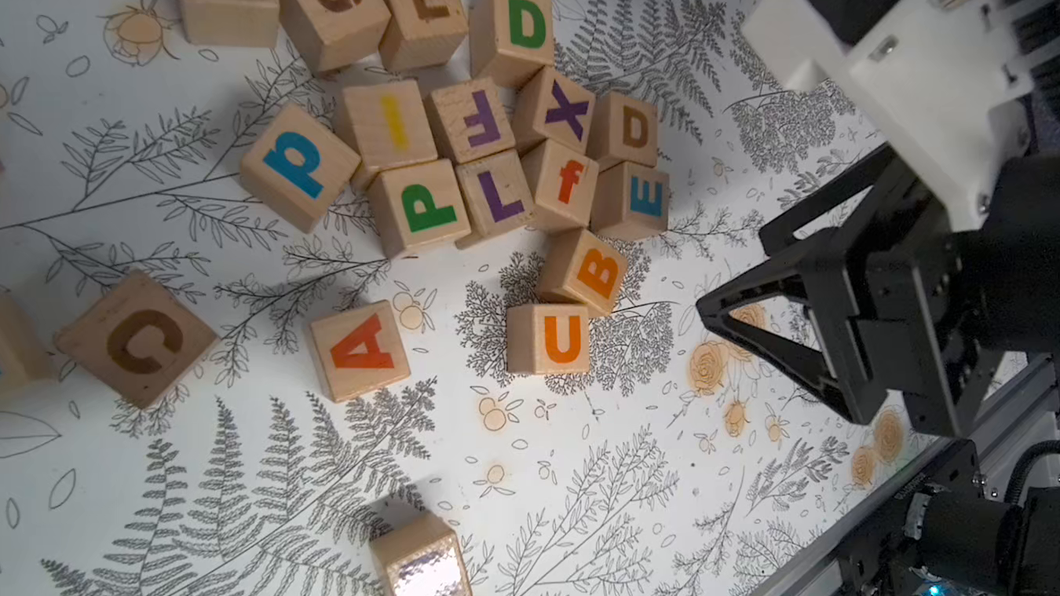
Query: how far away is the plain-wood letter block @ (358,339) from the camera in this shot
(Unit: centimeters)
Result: I'd estimate 19.5 centimeters.
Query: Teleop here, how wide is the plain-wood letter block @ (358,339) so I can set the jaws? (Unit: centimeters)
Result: Around 3.0 centimeters across.
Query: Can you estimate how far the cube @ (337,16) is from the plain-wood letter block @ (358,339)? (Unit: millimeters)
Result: approx 111 millimeters
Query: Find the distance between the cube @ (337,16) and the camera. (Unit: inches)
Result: 7.6 inches from the camera.
